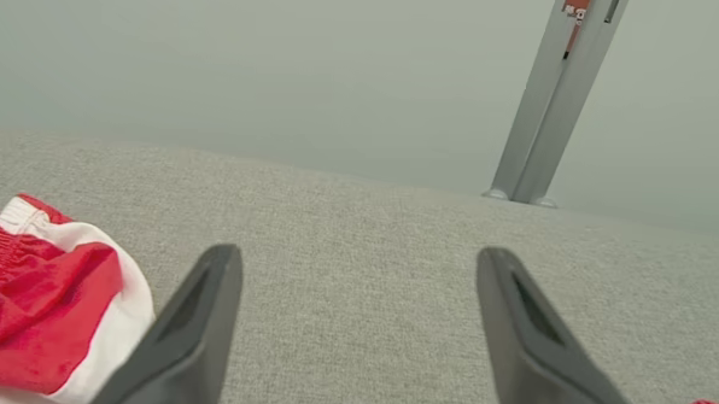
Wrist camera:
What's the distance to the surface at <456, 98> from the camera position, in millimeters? The surface at <456, 98> sits about 715mm away.
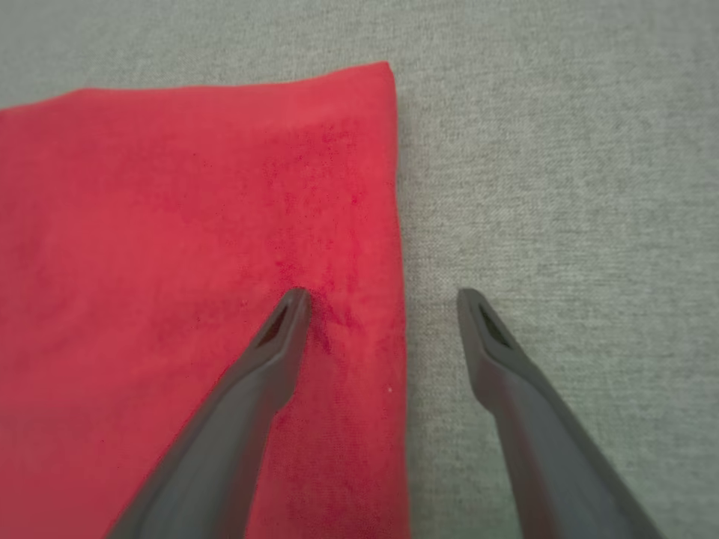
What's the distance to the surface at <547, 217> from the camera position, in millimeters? The surface at <547, 217> sits about 110mm away.
